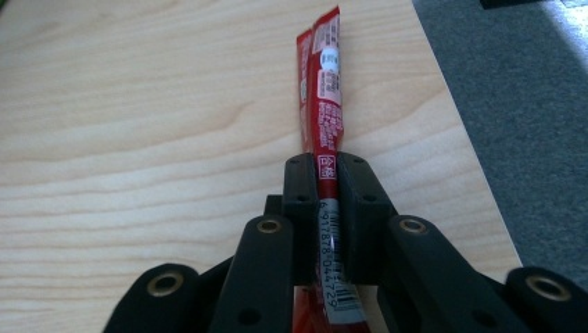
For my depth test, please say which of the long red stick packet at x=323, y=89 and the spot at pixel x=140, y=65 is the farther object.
the spot at pixel x=140, y=65
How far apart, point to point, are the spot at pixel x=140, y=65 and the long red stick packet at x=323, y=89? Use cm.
roughly 11.8 cm
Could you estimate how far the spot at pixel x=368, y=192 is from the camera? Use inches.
roughly 3.1 in
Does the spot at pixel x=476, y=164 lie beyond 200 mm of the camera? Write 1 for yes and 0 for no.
0
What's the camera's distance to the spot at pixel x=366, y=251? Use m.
roughly 0.076 m
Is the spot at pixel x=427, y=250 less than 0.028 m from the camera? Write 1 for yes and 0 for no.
0
